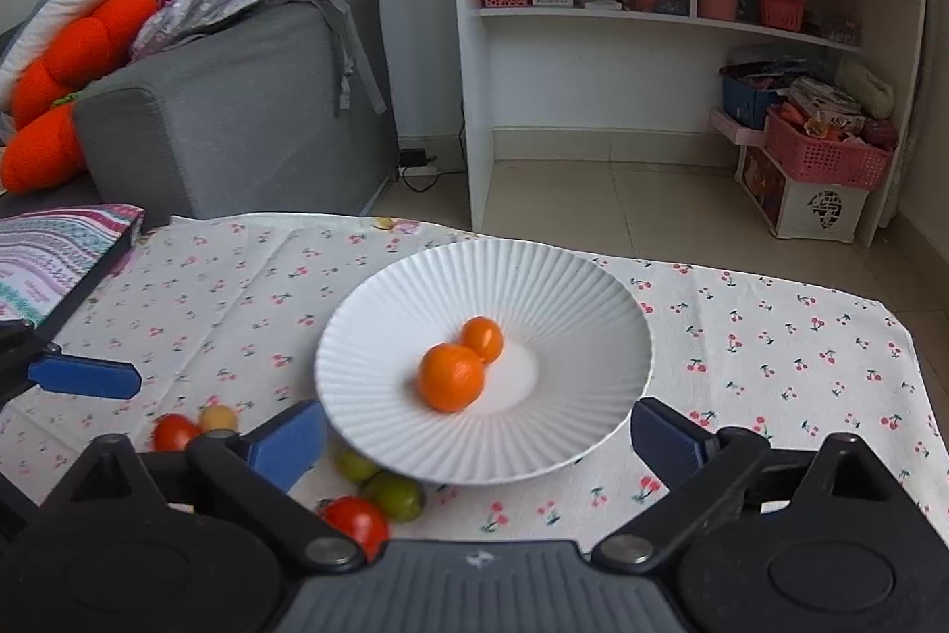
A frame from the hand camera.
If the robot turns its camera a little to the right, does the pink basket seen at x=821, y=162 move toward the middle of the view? yes
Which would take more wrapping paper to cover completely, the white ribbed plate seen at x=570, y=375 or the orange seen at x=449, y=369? the white ribbed plate
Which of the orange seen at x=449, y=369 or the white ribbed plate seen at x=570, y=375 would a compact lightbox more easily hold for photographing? the orange
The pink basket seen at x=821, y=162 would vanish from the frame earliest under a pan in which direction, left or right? left
